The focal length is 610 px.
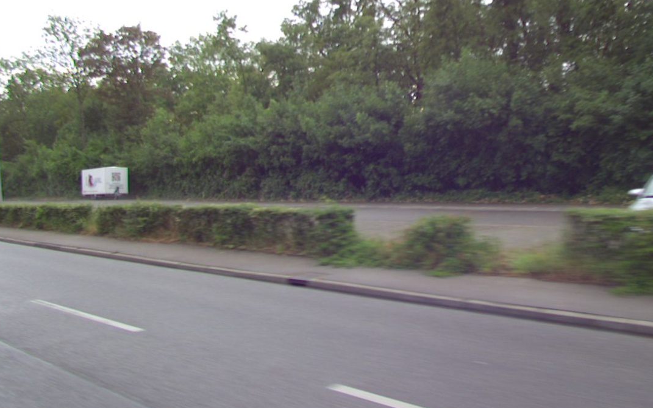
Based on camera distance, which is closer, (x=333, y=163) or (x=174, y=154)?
(x=333, y=163)

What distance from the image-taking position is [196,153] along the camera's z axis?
46.2 meters

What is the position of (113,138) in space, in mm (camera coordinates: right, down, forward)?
(-20930, -6335, 62226)

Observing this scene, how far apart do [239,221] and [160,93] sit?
5743cm

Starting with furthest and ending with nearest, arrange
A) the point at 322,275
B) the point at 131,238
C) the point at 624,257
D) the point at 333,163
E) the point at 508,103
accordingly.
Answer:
the point at 333,163 > the point at 508,103 > the point at 131,238 > the point at 322,275 > the point at 624,257

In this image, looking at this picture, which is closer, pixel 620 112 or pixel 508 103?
pixel 620 112

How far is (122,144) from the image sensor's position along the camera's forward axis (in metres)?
62.1

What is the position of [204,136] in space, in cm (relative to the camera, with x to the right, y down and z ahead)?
(-889, -480, 4566)

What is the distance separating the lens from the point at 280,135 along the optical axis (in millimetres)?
38117

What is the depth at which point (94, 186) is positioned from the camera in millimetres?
58983

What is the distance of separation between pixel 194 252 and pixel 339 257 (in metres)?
4.45

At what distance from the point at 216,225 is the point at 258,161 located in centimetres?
2638

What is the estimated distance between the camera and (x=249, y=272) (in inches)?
427

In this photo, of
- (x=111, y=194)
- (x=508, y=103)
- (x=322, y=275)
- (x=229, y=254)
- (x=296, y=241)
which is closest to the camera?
(x=322, y=275)

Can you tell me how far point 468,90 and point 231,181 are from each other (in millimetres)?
22092

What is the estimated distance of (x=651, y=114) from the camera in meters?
21.9

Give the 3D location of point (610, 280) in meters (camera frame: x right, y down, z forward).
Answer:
(3.66, 0.96, 7.58)

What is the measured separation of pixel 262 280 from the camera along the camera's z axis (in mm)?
10200

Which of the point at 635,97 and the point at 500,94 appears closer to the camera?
the point at 635,97

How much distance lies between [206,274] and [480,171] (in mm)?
20349

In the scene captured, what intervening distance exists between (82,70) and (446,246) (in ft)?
199

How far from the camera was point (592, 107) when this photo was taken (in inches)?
908

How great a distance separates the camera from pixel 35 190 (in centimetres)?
7636
